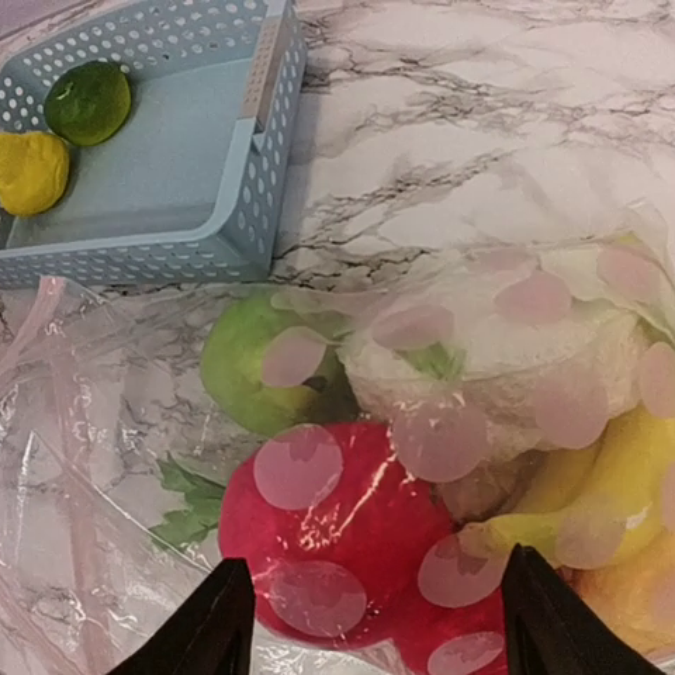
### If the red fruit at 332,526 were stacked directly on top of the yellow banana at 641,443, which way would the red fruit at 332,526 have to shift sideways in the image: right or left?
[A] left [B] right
B

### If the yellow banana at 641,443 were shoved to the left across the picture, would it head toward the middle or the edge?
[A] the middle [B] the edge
A

